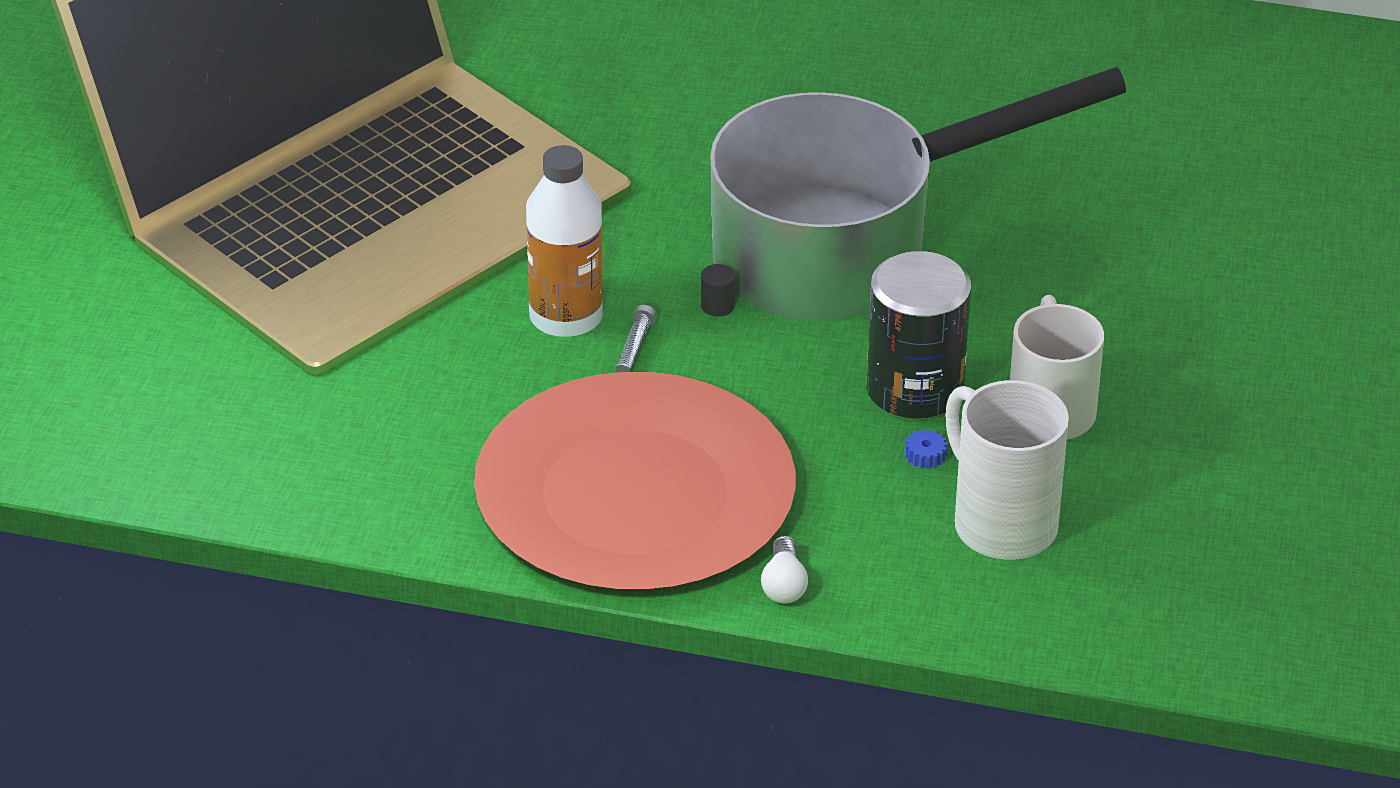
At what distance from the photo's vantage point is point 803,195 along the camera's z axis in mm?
3091

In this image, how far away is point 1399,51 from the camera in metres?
3.251

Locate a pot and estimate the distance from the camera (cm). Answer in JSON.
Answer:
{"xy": [840, 184], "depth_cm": 309.4}

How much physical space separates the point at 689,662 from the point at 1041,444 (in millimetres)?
1240

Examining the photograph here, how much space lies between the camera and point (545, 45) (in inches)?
127.89

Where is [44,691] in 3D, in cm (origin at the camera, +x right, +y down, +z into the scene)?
(-66.0, 29.9, 387.0)

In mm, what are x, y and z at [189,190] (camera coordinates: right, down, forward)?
(-406, -162, 3061)

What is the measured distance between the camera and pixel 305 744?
12.525ft

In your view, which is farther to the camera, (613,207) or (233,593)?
(233,593)

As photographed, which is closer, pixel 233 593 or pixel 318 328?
pixel 318 328

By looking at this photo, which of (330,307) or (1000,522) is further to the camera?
(330,307)

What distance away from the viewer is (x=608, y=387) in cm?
289.7

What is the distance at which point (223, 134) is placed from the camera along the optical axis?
3.072m

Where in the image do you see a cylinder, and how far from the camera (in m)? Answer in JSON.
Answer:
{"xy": [717, 290], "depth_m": 2.966}

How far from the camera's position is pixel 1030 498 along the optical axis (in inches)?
108.03

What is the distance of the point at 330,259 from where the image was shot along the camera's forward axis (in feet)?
9.887

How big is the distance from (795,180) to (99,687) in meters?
1.138

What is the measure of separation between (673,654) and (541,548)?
1.162 meters

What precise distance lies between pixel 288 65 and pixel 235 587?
3.313ft
